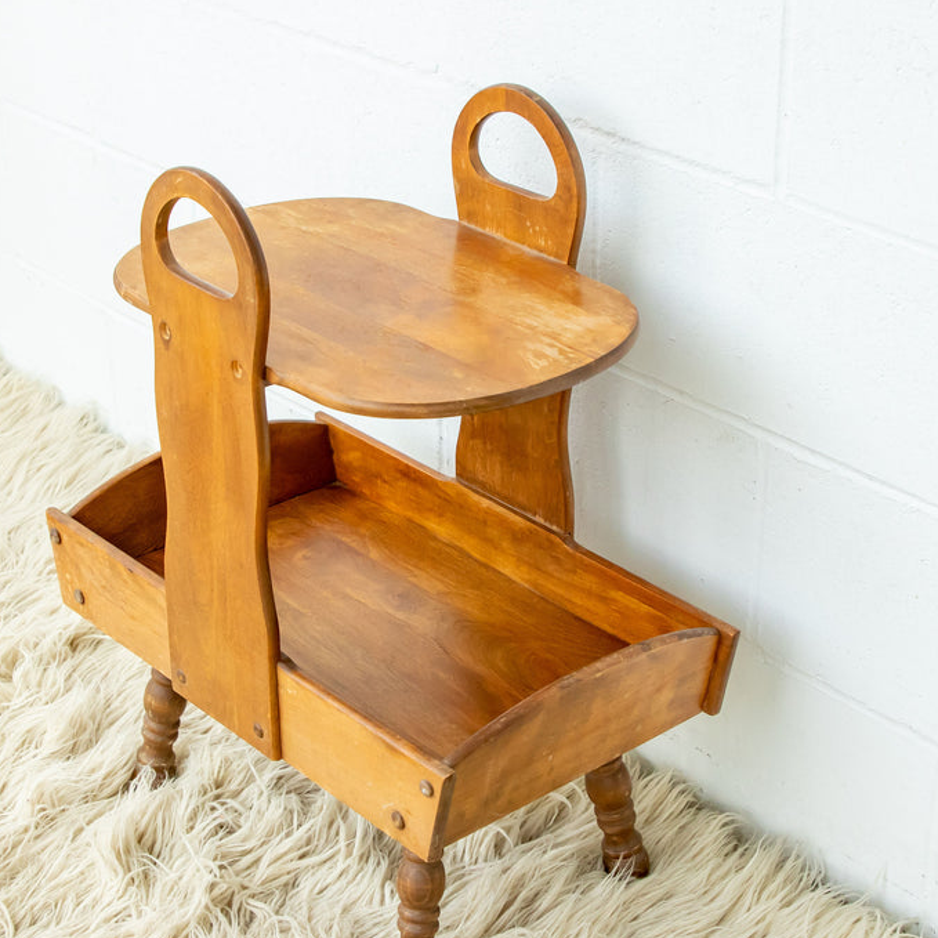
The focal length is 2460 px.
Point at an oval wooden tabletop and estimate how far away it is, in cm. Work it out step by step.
Position in the image: (406, 308)
Edge pixels: (125, 259), (626, 350)
Apparent size = √((626 - 125)² + (350 - 259)²) = 509 px
Actual size ≈ 35.3 cm
Depth = focal length · actual size / apparent size = 2460 · 35.3 / 509 = 170.6 cm
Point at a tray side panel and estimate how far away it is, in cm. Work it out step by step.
Position in the image: (514, 542)
Edge pixels: (332, 448), (730, 655)
Apparent size = √((730 - 332)² + (655 - 448)²) = 449 px
Actual size ≈ 34.2 cm
Depth = focal length · actual size / apparent size = 2460 · 34.2 / 449 = 187.4 cm
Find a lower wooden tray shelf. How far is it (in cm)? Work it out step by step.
Position in the image: (419, 632)
Edge pixels: (49, 517), (710, 710)
Apparent size = √((710 - 49)² + (710 - 517)²) = 689 px
Actual size ≈ 51.1 cm
Depth = focal length · actual size / apparent size = 2460 · 51.1 / 689 = 182.4 cm
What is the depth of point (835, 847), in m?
1.845
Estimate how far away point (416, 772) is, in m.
1.631
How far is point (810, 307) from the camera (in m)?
1.711
